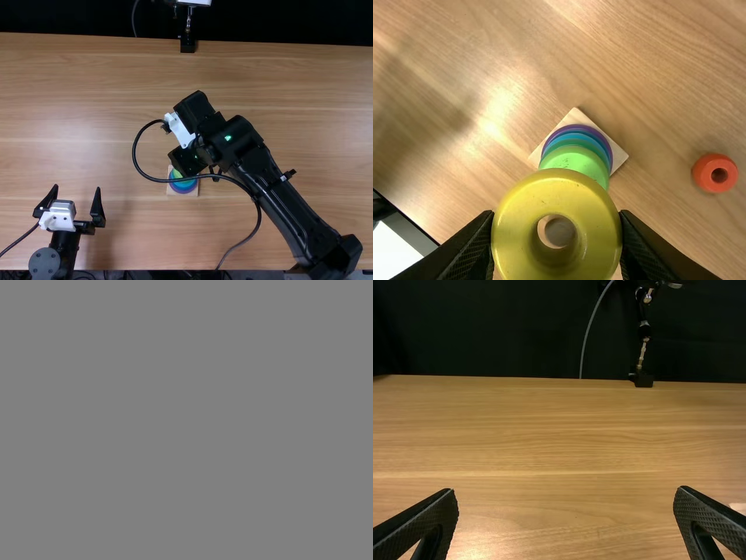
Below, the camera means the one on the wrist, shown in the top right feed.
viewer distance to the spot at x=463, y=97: 28.7 centimetres
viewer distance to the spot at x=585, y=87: 26.7 centimetres
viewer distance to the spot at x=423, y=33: 28.2 centimetres
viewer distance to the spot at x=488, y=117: 28.6 centimetres
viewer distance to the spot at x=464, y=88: 28.5 centimetres
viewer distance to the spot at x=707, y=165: 24.3 centimetres
